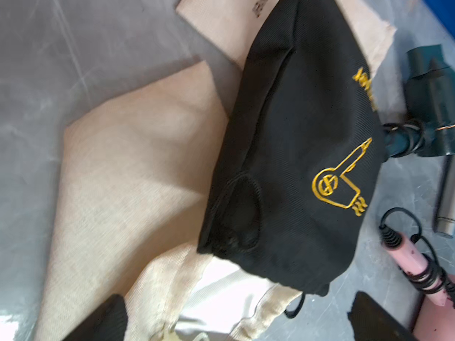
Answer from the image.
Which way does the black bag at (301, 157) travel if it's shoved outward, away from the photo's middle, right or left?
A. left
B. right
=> B. right
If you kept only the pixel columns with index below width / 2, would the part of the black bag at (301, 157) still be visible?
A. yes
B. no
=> B. no
